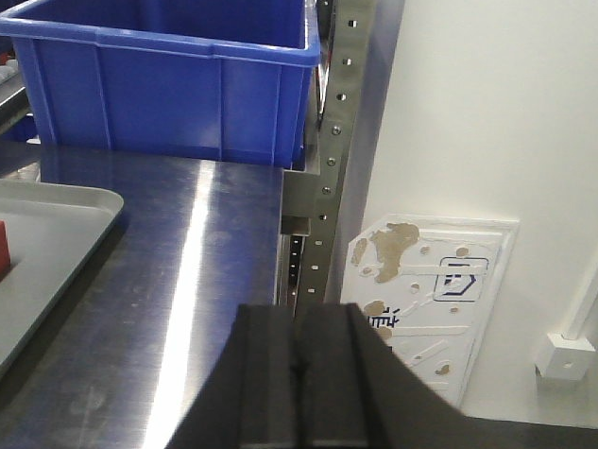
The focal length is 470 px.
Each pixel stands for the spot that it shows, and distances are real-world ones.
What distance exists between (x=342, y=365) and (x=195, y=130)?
491mm

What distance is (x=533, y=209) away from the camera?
80.4 cm

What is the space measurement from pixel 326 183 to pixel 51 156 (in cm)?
36.2

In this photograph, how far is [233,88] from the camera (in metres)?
0.513

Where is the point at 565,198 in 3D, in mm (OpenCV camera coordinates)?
(447, -45, 793)

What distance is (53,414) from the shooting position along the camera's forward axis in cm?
25.1

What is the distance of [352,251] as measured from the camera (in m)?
0.818

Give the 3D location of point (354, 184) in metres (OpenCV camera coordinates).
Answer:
(0.102, -0.073, 0.855)

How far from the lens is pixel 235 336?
10.1 cm

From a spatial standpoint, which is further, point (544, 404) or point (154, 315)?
point (544, 404)

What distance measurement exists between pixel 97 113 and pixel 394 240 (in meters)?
0.508

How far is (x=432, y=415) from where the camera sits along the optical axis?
74 millimetres

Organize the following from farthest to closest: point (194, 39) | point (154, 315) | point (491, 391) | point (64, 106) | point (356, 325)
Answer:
1. point (491, 391)
2. point (64, 106)
3. point (194, 39)
4. point (154, 315)
5. point (356, 325)

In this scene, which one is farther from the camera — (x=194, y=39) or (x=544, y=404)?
(x=544, y=404)

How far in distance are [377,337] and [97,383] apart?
0.225 meters

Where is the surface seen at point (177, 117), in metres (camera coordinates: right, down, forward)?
(-0.140, -0.123, 0.535)

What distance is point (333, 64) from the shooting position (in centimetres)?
62.5

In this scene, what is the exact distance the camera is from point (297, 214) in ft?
1.967

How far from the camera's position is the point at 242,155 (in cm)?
56.2

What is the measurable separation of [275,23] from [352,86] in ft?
1.069

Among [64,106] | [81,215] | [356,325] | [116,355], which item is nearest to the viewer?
[356,325]

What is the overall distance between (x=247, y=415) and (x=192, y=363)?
0.224 m
